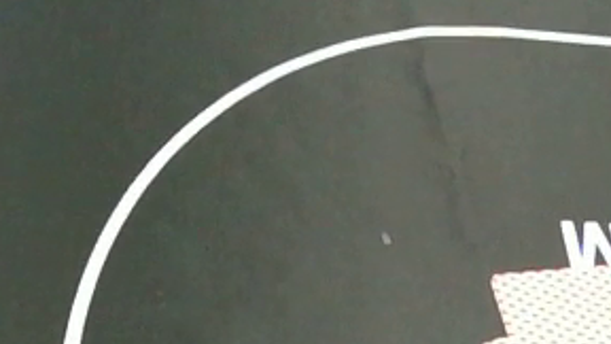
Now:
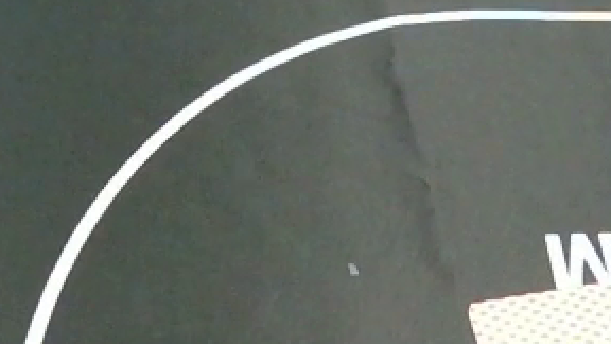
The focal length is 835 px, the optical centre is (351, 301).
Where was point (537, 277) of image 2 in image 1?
[553, 256]
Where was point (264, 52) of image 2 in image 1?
[306, 48]
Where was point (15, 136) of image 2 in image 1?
[76, 104]
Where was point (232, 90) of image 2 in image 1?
[276, 79]
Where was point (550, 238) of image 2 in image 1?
[565, 224]
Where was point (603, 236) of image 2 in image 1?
out of view
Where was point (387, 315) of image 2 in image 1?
[416, 279]
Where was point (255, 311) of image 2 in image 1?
[295, 268]
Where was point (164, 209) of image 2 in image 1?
[212, 175]
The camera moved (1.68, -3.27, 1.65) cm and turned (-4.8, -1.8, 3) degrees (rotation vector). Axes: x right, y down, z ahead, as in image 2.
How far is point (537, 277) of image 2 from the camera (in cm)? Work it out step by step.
Same point in image 1: (553, 256)
Lens distortion: small
With the camera's turn undone = (553, 256) rotated by (4.8, 1.8, -3) degrees = (578, 173)
Disparity in y = 173 − 277 = -104 px
Pixels from centre = 173 − 301 = -128 px
Depth = (focal length × move down − pixels from centre × move ahead) / disparity = (835 × (-3.27) − (-128) × 1.65) / (-104) = (-2730.45 − (-211.2)) / (-104) = -2519.25 / (-104) = 24.2 cm
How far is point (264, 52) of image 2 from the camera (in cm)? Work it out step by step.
Same point in image 1: (306, 48)
Lens distortion: small
With the camera's turn undone = (306, 48) rotated by (4.8, 1.8, -3) degrees = (316, -28)
Disparity in y = -28 − 52 = -80 px
Pixels from centre = -28 − 301 = -329 px
Depth = (focal length × move down − pixels from centre × move ahead) / disparity = (835 × (-3.27) − (-329) × 1.65) / (-80) = (-2730.45 − (-542.85)) / (-80) = -2187.6 / (-80) = 27.3 cm
